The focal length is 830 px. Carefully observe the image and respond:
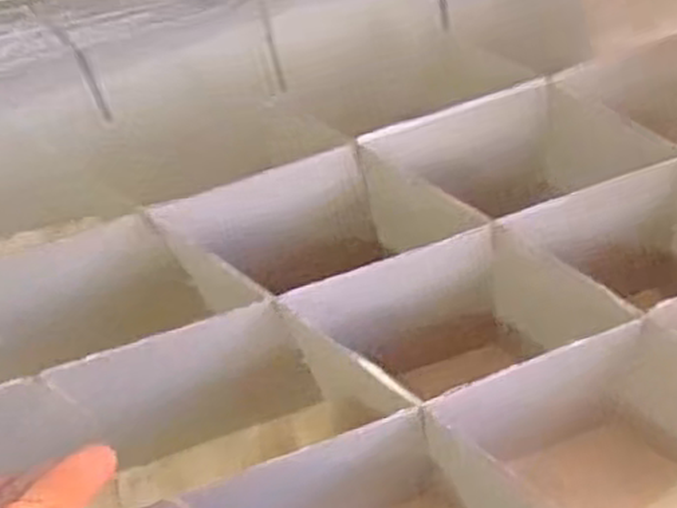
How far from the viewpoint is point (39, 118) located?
582mm

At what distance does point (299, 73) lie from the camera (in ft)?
1.878

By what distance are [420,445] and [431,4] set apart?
0.296 metres

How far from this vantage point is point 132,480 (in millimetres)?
515

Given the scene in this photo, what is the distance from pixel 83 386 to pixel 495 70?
33.0cm

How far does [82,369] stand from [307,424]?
0.150 m

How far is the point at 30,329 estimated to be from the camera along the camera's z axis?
507 millimetres

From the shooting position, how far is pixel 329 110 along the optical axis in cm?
58.7

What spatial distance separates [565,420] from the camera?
447 millimetres

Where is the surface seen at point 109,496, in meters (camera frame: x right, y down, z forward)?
(-0.132, 0.144, 0.506)

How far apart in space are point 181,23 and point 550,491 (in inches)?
13.95

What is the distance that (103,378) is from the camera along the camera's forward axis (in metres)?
0.443

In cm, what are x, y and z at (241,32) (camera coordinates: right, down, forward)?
(-5.6, -13.6, 54.4)

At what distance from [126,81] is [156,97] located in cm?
2.2

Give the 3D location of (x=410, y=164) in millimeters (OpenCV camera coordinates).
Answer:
(42, -50, 468)

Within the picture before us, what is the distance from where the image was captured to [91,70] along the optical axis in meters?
0.555

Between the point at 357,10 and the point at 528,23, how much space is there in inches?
4.45

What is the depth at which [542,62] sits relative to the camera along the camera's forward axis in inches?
22.03
